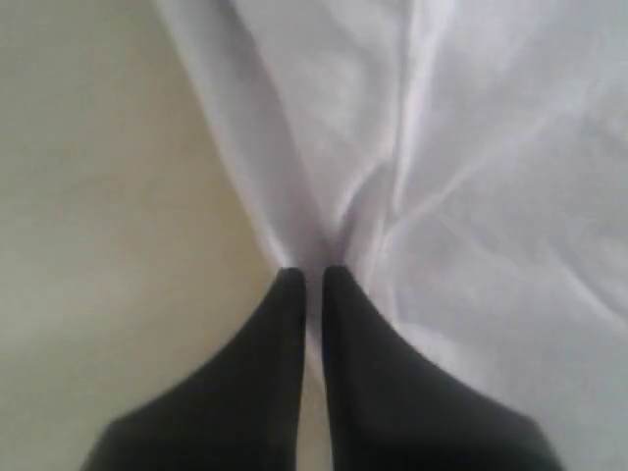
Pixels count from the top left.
**Question:** How far into the scene is pixel [567, 56], counting from the camera in millimetres?
**Answer:** The camera is 129 millimeters from pixel [567, 56].

**Question:** what's the real distance pixel [63, 22] to pixel [207, 211]
I need it in millimetres.
**Answer:** It's about 54 millimeters.

**Question:** Can you tell how far pixel [478, 56] is from the camera in millimetres?
**Answer:** 128 millimeters or so.

**Question:** How far away from the viewer does pixel [207, 211] sit in millimetres?
**Answer:** That's 129 millimeters.

**Question:** Is the distance from the camera to pixel [63, 22] greater than the distance to pixel [328, 150]? True or false?
**Answer:** false

**Question:** What distance is pixel [65, 82] from the camera at in millimetres?
**Answer:** 113 millimeters, roughly.

**Question:** Is pixel [520, 45] less than 50 millimeters out from the lens? True or false?
**Answer:** false

